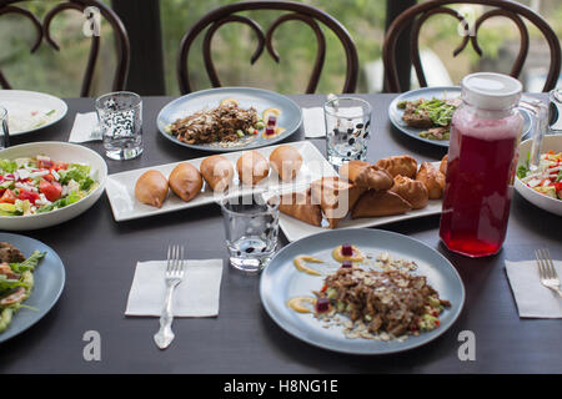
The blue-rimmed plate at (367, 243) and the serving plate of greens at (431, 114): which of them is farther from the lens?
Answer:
serving plate of greens
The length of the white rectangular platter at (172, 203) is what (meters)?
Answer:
0.35
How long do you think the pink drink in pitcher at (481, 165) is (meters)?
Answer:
0.25
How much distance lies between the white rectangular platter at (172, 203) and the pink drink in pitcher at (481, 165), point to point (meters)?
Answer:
0.49
